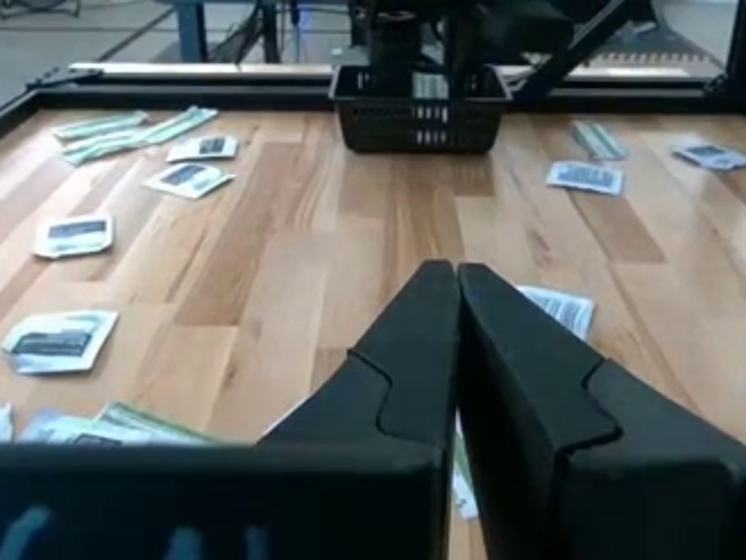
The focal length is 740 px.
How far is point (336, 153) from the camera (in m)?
0.643
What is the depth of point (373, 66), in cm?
71.5
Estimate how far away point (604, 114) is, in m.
0.750
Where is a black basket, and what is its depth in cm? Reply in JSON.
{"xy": [395, 123], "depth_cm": 63.5}
